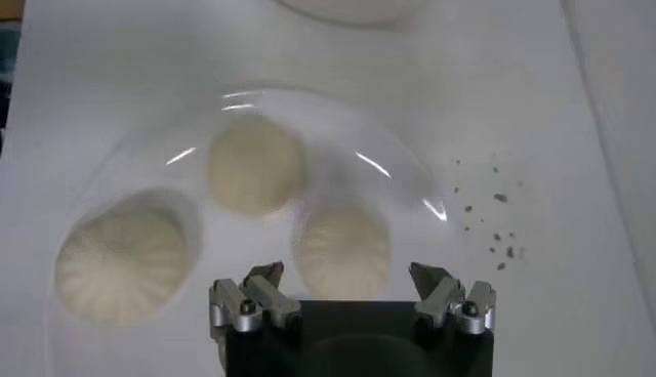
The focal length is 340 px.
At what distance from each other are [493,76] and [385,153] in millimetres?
174

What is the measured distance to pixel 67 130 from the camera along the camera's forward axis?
0.283 meters

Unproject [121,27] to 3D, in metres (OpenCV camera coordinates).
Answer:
(-0.198, -0.153, 0.313)

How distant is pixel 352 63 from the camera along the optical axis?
0.349 metres

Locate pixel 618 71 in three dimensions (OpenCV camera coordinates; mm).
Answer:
(339, -140, 394)

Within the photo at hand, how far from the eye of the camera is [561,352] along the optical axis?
318 mm

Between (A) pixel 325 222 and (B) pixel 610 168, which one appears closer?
(A) pixel 325 222

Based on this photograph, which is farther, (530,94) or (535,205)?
(530,94)

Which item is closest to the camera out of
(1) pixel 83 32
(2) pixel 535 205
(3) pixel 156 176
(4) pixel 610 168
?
(3) pixel 156 176

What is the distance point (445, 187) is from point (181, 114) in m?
0.252

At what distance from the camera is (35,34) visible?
0.298 metres

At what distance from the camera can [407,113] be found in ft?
1.138

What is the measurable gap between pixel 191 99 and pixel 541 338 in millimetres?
400

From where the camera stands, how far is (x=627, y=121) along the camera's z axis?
1.244 feet

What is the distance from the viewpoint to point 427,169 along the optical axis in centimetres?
33.6

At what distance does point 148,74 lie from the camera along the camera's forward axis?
30.7 centimetres

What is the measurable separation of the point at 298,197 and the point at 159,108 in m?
0.150

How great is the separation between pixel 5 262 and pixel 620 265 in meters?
0.562

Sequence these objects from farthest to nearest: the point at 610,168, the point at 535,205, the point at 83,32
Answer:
the point at 610,168, the point at 535,205, the point at 83,32

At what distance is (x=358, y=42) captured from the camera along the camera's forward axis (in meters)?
0.357

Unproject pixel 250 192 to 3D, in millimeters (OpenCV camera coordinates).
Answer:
(-71, 2, 294)

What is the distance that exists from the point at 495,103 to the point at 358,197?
0.644ft

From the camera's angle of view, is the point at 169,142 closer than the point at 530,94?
Yes
